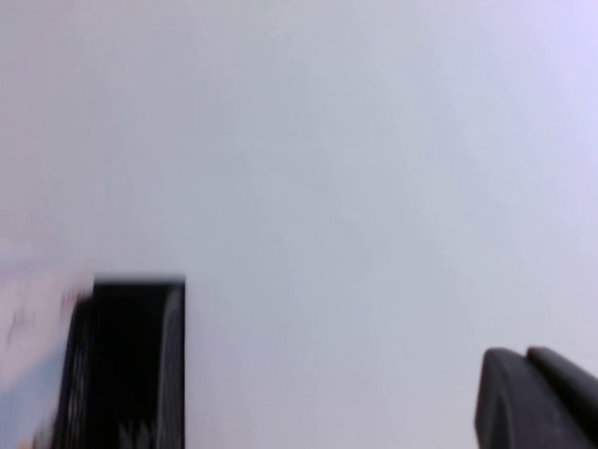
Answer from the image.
Query: What's the camera's distance to pixel (594,391)?
[A] 9.3 centimetres [B] 5.5 centimetres
Result: [A]
Query: What's the camera's distance to pixel (522,407)?
[A] 8.9 centimetres [B] 5.3 centimetres [C] 3.1 centimetres
Result: [A]
Query: What's the camera's distance to pixel (501,427)?
[A] 4.7 centimetres [B] 9.8 centimetres [C] 20.5 centimetres
Result: [B]
Query: What's the camera's distance to pixel (549,364)?
[A] 18.9 centimetres [B] 10.5 centimetres
Result: [B]
Query: What's the camera's distance to pixel (543,360)?
[A] 10.7 centimetres [B] 20.7 centimetres
Result: [A]
Query: What's the camera's distance to pixel (554,386)?
[A] 6.0 centimetres [B] 9.6 centimetres
Result: [B]
